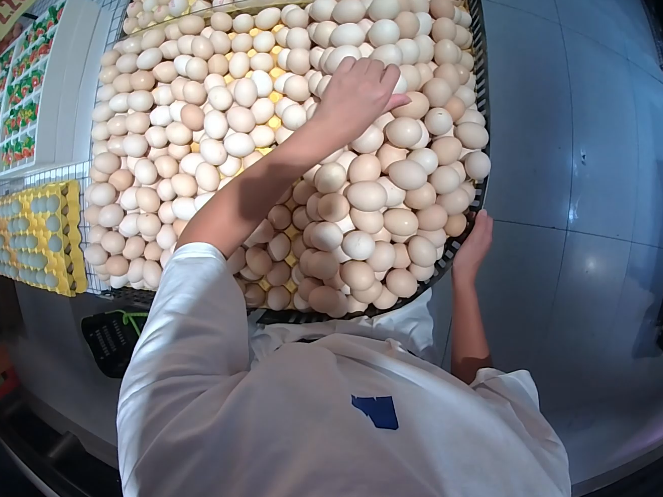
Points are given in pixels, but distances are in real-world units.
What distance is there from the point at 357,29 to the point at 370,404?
46.6 centimetres

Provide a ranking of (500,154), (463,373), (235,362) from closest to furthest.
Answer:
1. (235,362)
2. (463,373)
3. (500,154)

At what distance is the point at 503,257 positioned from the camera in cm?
143.8

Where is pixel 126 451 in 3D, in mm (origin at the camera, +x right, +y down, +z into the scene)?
(-137, 132, 137)

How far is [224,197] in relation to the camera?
34.3cm

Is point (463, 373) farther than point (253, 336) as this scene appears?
No

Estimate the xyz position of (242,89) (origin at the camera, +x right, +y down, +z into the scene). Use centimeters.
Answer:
(-15.3, -27.3, 46.5)

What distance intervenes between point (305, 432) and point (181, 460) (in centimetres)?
9.1

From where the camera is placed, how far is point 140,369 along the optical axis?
0.191m

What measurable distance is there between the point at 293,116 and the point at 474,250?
355mm

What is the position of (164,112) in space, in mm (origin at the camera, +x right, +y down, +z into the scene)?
(-315, -259, 482)

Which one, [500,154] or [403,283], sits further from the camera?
[500,154]

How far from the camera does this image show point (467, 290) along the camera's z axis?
1.455 feet

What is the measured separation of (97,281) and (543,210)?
1751 mm

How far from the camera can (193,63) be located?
441 millimetres

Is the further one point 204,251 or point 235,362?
point 204,251

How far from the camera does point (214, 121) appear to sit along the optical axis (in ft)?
1.569

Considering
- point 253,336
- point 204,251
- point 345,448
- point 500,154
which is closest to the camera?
point 345,448

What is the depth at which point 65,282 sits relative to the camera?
0.541 m

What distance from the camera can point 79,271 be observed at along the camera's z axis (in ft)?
2.000

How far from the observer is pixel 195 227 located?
349 millimetres

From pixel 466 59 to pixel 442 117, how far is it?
0.172m

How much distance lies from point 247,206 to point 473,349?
1.251 ft
